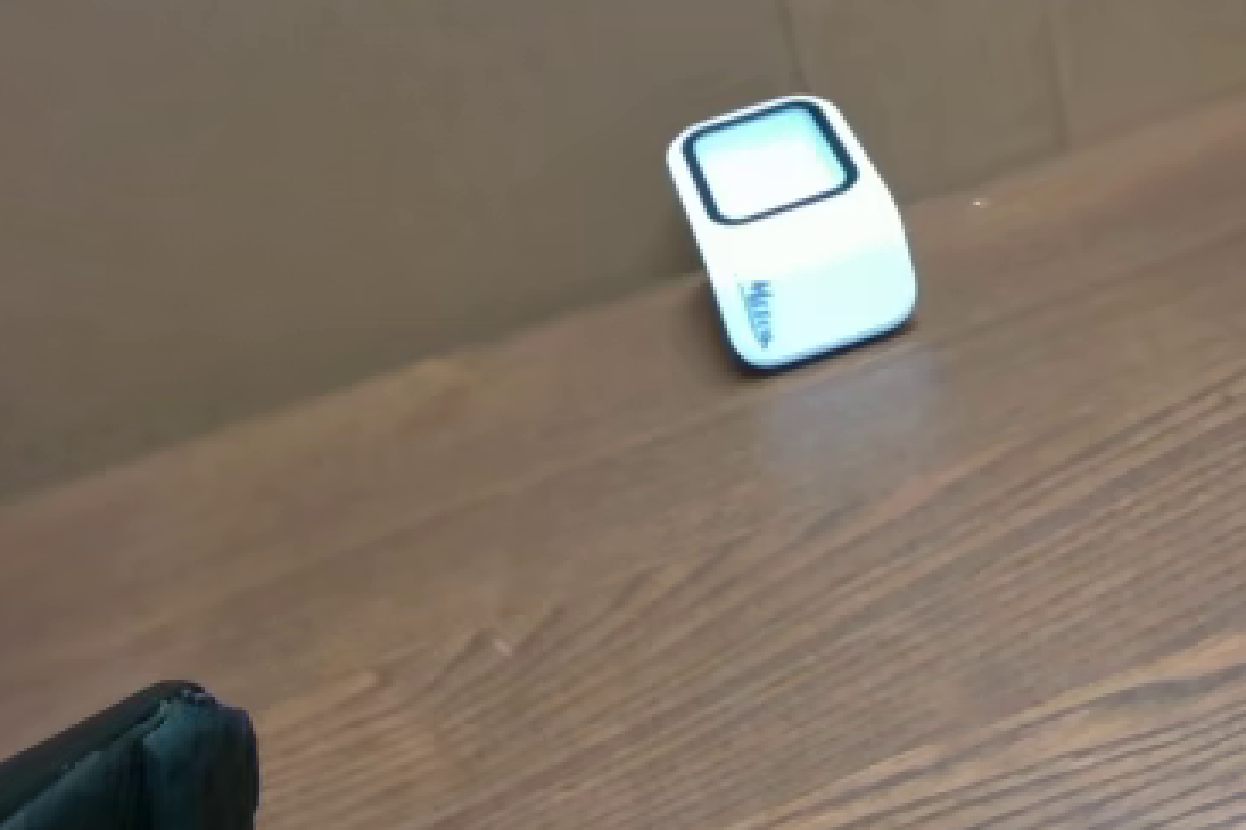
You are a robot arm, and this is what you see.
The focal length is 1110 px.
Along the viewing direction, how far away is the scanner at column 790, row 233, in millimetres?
Its depth is about 486 mm.

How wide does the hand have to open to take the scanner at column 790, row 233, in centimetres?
Just about 8.9 cm.

